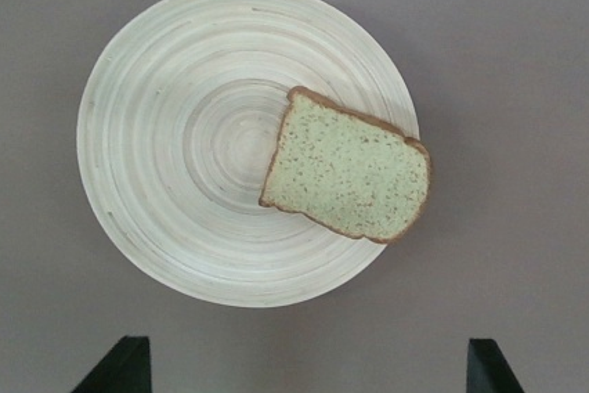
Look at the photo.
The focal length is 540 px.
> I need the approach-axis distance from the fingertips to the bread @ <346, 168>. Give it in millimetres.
309 mm
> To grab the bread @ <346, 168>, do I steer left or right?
Right
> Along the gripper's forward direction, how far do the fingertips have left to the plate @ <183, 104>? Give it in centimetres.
32 cm
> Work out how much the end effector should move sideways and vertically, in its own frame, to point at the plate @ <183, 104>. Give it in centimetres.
Left by 14 cm, then up by 7 cm
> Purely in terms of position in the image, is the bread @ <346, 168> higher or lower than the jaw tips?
Higher
